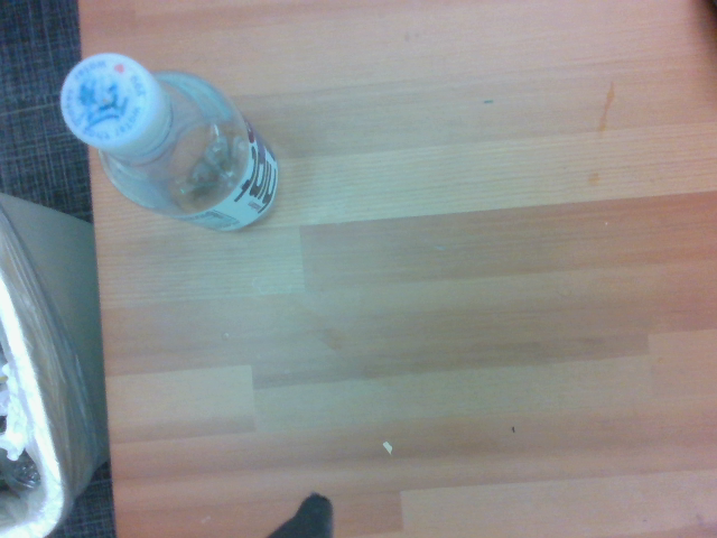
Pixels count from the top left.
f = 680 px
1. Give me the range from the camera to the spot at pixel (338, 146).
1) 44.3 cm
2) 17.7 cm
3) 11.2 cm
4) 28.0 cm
1
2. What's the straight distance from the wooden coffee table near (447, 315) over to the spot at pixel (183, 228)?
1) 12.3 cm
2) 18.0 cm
2
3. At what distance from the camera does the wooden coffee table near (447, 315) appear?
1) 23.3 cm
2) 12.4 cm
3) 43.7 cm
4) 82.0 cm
3
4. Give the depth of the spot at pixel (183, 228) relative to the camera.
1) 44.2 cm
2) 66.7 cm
1
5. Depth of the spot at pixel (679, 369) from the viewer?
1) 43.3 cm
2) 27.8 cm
1
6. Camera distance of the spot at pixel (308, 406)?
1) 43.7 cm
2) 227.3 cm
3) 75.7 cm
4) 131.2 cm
1
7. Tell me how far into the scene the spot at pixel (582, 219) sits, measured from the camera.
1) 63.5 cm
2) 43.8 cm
2
